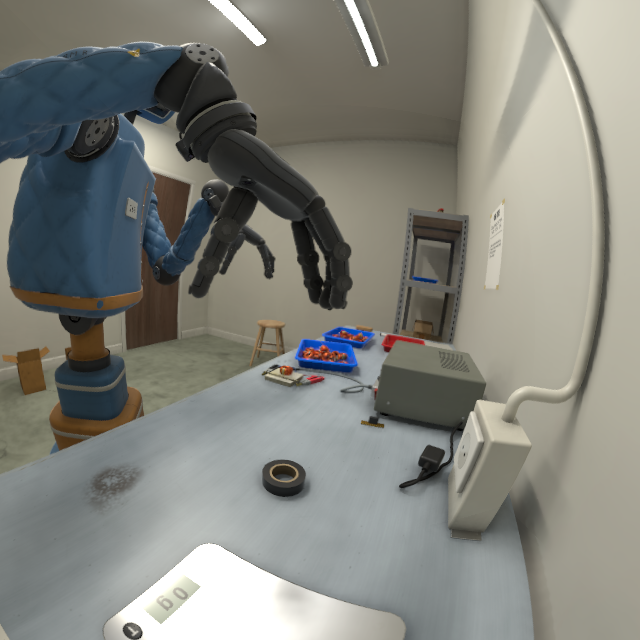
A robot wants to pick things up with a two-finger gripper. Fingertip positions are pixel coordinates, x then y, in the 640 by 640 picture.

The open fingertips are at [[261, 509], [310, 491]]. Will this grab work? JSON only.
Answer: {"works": false, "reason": "slips"}

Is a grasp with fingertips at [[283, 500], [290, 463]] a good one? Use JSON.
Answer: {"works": true}

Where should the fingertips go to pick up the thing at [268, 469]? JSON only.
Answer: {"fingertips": [[255, 477], [312, 482]]}

